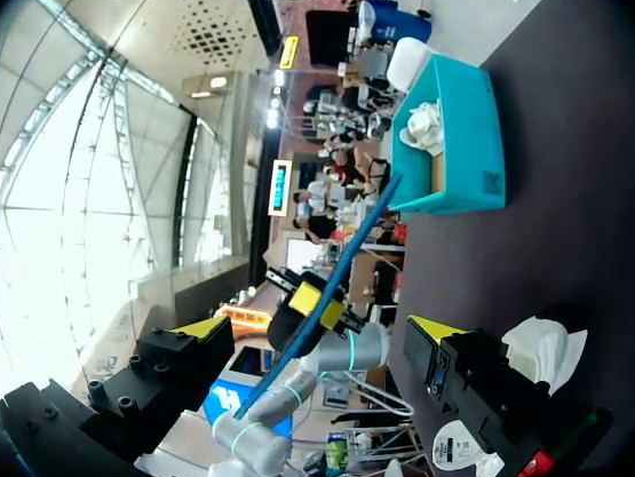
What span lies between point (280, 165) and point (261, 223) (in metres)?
1.79

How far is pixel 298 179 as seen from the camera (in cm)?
654.5

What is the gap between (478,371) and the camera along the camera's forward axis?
2.17 inches

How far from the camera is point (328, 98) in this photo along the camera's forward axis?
164.06 inches

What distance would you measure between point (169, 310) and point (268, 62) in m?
6.51

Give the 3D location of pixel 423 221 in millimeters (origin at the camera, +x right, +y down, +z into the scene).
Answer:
(359, -57, 759)

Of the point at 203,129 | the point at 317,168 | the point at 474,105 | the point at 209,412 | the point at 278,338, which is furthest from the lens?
the point at 317,168

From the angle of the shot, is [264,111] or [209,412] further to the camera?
[264,111]

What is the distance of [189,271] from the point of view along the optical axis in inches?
205.03

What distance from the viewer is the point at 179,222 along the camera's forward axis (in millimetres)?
4939

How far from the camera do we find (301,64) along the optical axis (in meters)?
4.76

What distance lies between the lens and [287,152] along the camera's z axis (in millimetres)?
6425

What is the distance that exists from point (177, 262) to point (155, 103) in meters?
3.65

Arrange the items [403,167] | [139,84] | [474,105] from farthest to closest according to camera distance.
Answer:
[139,84], [403,167], [474,105]

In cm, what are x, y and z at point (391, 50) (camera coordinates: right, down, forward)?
(116.3, -293.1, 280.1)

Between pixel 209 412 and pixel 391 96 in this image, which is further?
pixel 391 96

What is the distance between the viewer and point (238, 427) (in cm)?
41.2

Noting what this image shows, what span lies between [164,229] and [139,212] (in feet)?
2.65

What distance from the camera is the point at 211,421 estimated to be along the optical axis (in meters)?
1.33

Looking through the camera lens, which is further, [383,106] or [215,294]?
[215,294]

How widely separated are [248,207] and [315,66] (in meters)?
4.29

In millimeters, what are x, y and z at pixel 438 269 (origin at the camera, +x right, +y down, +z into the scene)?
(340, 88, 614)

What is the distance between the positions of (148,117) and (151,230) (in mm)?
2377
